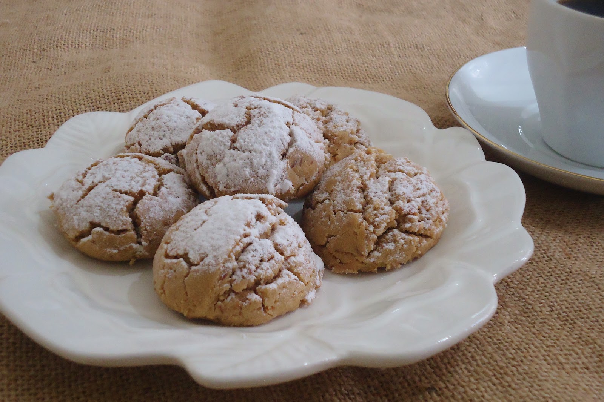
i need the depth for the cookie @ (236,262)
Roughly is fine. Reply in plain English.
About 26 cm.

How broad is the cookie @ (236,262)? Roughly is fine. Reply in plain English.
6 cm

